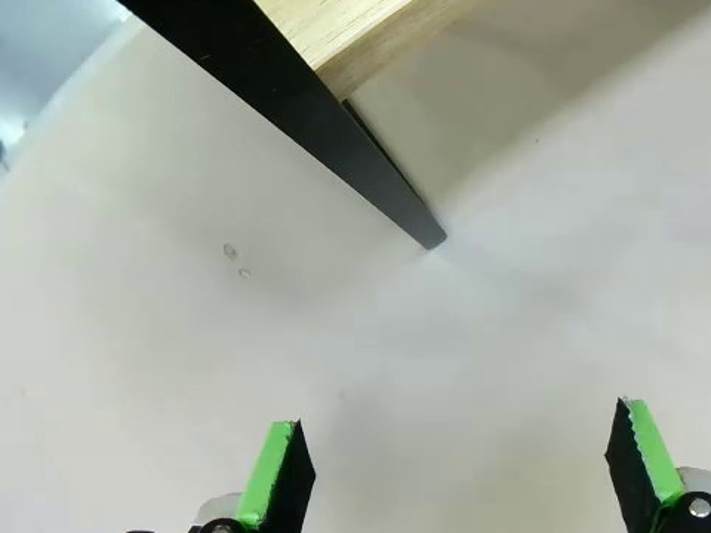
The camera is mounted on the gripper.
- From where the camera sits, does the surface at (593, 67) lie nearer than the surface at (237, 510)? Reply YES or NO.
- NO
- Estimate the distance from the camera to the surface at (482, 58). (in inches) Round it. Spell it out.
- ten inches
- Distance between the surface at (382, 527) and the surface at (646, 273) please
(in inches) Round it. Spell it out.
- seven inches
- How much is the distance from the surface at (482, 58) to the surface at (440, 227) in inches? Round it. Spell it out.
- three inches
